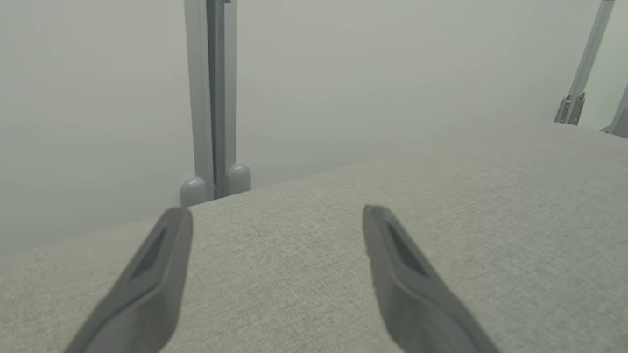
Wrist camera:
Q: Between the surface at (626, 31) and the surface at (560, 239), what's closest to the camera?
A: surface at (560, 239)
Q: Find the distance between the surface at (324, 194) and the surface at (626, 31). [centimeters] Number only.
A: 100.5
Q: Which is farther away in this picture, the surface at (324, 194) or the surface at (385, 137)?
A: surface at (385, 137)
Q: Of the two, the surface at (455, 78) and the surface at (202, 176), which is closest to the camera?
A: surface at (202, 176)
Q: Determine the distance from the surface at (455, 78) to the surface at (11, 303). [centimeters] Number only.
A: 82.8
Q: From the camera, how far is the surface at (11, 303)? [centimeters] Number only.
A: 21.0
